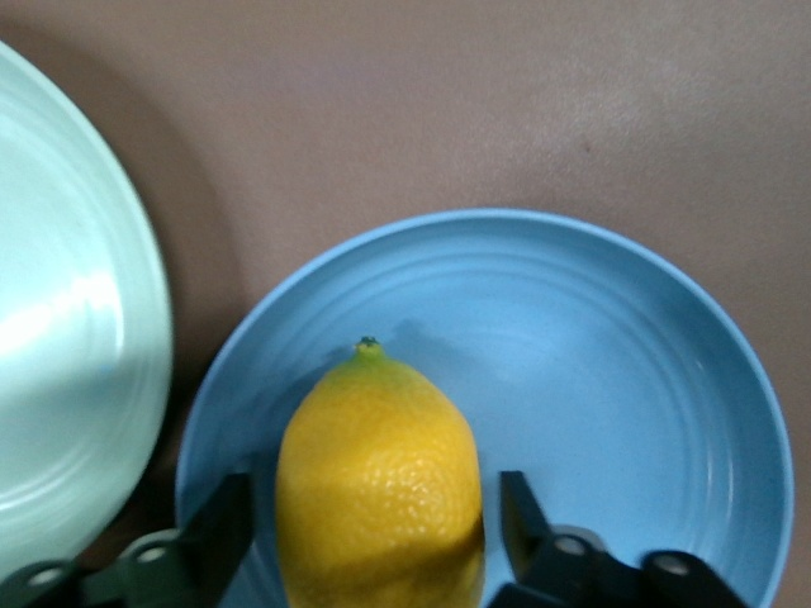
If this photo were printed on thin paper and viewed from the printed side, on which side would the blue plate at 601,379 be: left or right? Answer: Right.
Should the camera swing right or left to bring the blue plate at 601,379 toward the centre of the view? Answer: Right.
